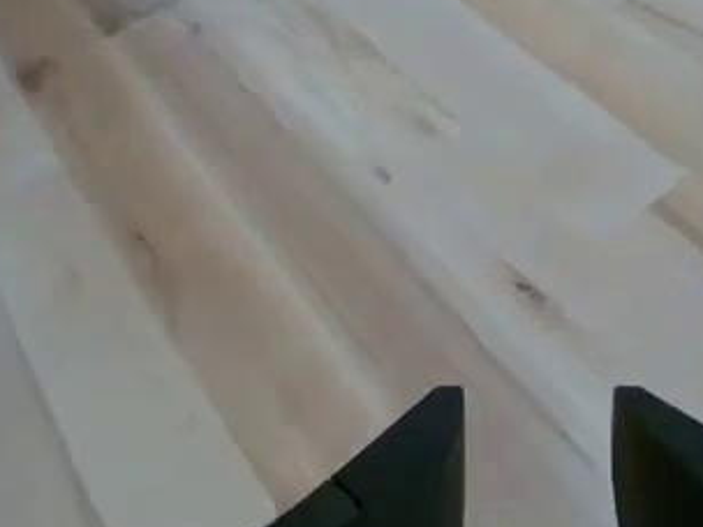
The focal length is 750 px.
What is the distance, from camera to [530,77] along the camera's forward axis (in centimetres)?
29.6

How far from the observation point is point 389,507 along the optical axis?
0.222 feet

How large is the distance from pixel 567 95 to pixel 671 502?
0.235m

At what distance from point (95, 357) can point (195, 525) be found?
7.4 cm

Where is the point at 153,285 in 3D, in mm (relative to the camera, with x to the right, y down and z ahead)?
(-69, 8, 282)

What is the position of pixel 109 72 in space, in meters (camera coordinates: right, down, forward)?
(-0.105, -0.085, 0.359)

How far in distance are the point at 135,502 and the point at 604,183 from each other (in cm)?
18.5

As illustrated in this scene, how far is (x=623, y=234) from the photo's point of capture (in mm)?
244

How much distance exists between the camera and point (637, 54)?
289mm

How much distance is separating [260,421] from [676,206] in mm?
156

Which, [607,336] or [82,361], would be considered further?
[82,361]

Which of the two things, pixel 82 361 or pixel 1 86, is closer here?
pixel 82 361

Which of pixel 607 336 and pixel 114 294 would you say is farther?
pixel 114 294

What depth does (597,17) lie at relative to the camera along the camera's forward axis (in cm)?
30.6

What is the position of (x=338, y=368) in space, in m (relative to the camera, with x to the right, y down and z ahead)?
(-0.003, 0.034, 0.244)

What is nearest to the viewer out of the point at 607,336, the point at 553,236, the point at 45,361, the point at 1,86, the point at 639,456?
the point at 639,456

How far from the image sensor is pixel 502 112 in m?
0.289

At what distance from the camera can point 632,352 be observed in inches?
8.66

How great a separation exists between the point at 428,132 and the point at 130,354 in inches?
5.28

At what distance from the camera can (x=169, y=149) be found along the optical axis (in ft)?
1.053

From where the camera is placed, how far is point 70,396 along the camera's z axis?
0.264m

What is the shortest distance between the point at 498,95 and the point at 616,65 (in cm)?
4.9

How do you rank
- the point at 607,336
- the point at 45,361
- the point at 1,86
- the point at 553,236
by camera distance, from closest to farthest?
the point at 607,336, the point at 553,236, the point at 45,361, the point at 1,86
